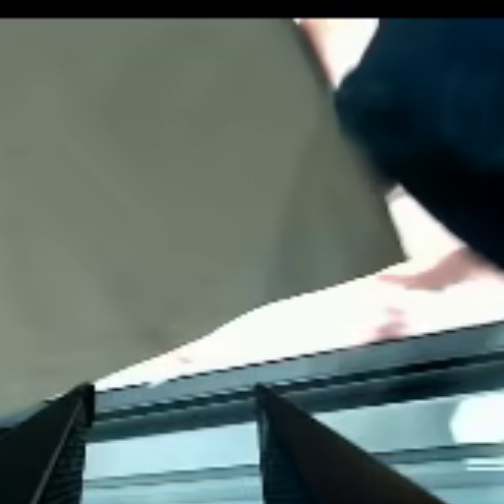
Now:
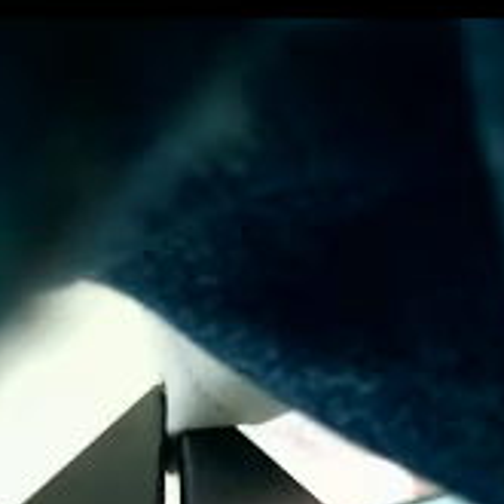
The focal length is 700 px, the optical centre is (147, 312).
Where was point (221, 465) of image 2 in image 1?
on the gripper
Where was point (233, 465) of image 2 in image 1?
on the gripper
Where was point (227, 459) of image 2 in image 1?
on the gripper
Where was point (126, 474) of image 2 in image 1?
on the gripper
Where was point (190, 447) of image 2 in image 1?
on the gripper
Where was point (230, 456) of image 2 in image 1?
on the gripper
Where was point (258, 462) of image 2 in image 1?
on the gripper
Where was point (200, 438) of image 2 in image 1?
on the gripper
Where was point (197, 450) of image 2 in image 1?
on the gripper
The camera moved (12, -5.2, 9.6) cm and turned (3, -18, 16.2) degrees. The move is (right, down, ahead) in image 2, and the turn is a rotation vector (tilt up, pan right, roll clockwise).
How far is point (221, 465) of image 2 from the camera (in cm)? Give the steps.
Same point in image 1: it moves with the camera, so can't triangulate
Estimated depth ≈ 12.1 cm
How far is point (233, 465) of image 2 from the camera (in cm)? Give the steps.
Same point in image 1: it moves with the camera, so can't triangulate
Estimated depth ≈ 12.1 cm
